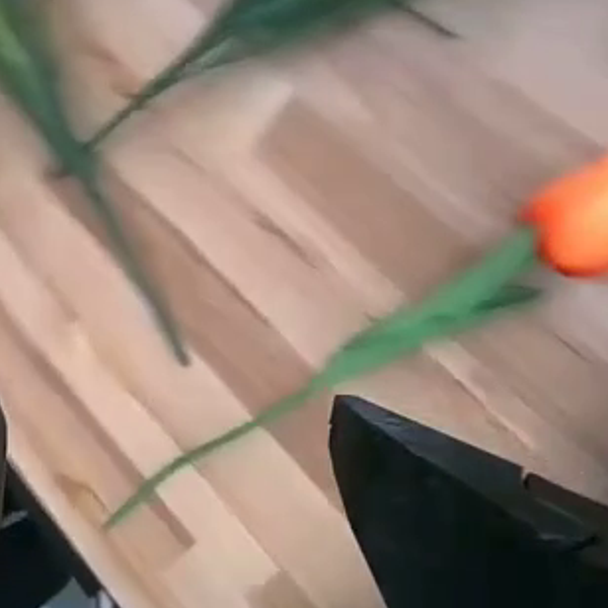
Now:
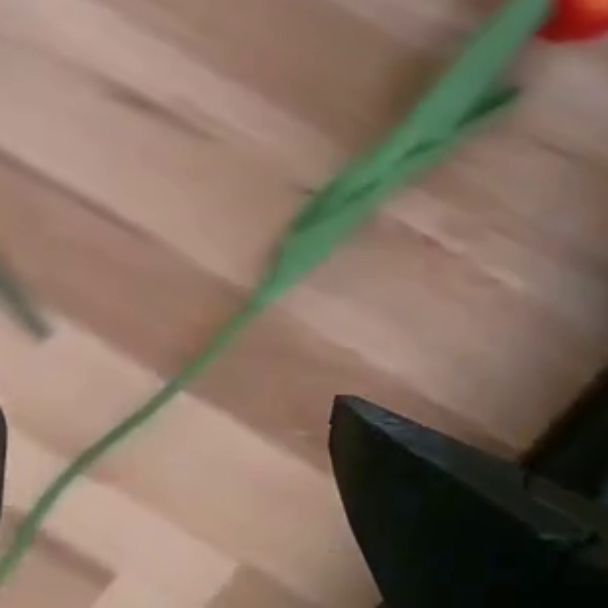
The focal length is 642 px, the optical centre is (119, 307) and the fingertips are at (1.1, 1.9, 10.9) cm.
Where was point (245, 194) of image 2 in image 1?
[331, 309]
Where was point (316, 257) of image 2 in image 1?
[370, 366]
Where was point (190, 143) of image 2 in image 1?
[302, 266]
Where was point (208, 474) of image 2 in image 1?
[269, 494]
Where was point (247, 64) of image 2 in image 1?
[353, 226]
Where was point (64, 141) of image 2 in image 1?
[224, 243]
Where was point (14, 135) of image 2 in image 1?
[195, 231]
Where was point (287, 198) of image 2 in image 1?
[359, 320]
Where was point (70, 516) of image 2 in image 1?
[174, 489]
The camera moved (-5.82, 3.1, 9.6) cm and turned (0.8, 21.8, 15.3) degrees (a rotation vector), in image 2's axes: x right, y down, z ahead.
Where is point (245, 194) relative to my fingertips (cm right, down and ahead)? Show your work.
Same point in image 1: (331, 309)
Lens distortion: small
Without the rotation = (331, 309) rotated by (-0.8, -21.8, -15.3) degrees = (77, 296)
Disparity in x = 77 − 245 = -168 px
Pixels from centre = 77 − 119 = -42 px
Depth = (focal length × move right − pixels from centre × move ahead) ÷ disparity = (642 × (-5.82) − (-42) × 9.6) ÷ (-168) = (-3736.44 − (-403.2)) ÷ (-168) = -3333.24 ÷ (-168) = 19.8 cm
Right of the camera = (x − centre x) × depth ÷ focal length = (245 − 119) × 19.8 ÷ 642 = 3.9 cm
Down from the camera = (y − centre y) × depth ÷ focal length = (194 − 307) × 19.8 ÷ 642 = -3.5 cm
Offset = (right, down, depth) − fingertips = (3.9, -3.5, 19.8) − (1.1, 1.9, 10.9) = (2.8, -5.4, 8.9) cm
If I closed now, would that point be between the fingertips? no
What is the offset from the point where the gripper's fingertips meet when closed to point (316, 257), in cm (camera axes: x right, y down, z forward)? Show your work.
Same point in image 1: (370, 366)
Lens distortion: small
Without the rotation = (370, 366) rotated by (-0.8, -21.8, -15.3) degrees = (124, 338)
Disparity in x = 124 − 316 = -192 px
Pixels from centre = 124 − 119 = 5 px
Depth = (focal length × move right − pixels from centre × move ahead) ÷ disparity = (642 × (-5.82) − 5 × 9.6) ÷ (-192) = (-3736.44 − 48) ÷ (-192) = -3784.44 ÷ (-192) = 19.7 cm
Right of the camera = (x − centre x) × depth ÷ focal length = (316 − 119) × 19.7 ÷ 642 = 6.0 cm
Down from the camera = (y − centre y) × depth ÷ focal length = (257 − 307) × 19.7 ÷ 642 = -1.5 cm
Offset = (right, down, depth) − fingertips = (6.0, -1.5, 19.7) − (1.1, 1.9, 10.9) = (4.9, -3.4, 8.8) cm
If I closed now, would that point be between the fingertips? no
